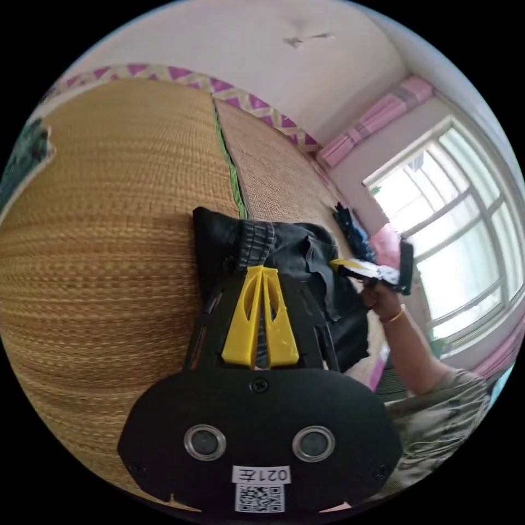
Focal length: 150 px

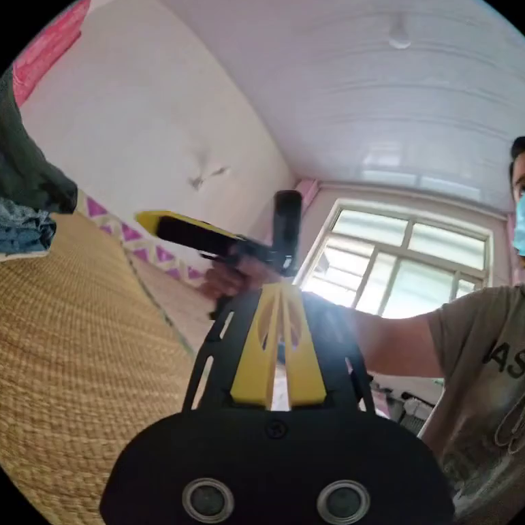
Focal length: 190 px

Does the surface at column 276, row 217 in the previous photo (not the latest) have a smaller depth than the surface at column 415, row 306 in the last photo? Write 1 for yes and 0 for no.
1
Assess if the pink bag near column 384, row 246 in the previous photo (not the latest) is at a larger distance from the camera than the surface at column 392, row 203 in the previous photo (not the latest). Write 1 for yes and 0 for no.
0
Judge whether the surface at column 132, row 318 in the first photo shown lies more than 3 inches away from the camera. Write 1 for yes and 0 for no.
1
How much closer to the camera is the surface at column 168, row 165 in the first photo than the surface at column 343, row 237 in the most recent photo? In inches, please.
97.0 inches
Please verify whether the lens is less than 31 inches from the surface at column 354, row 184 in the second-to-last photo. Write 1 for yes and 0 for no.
0
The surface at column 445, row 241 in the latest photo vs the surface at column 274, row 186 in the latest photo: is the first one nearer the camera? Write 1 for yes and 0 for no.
1
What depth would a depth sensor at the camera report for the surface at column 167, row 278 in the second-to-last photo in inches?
~7.1 inches
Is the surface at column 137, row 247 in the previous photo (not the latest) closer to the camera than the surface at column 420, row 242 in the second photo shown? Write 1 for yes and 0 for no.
1
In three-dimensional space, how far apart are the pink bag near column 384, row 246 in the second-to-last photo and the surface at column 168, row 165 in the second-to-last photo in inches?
~63.6 inches
